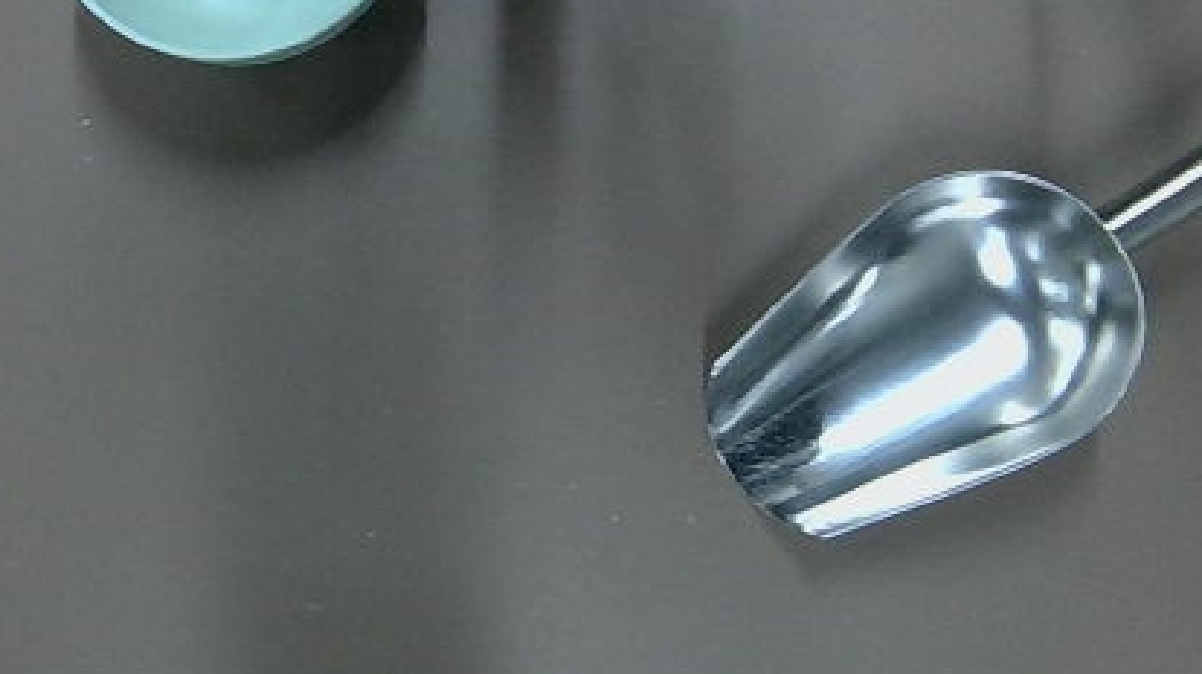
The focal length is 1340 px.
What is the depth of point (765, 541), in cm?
47.5
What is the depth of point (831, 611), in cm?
47.0
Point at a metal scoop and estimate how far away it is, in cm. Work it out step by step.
Pixel: (962, 338)
Endpoints: (1000, 172), (1105, 418)
Size in the image = √((1105 − 1000)² + (418 − 172)²) = 267 px
True size ≈ 8.8 cm
Distance = focal length × true size / size in the image = 1340 × 8.8 / 267 = 44.2 cm
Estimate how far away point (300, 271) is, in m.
0.500
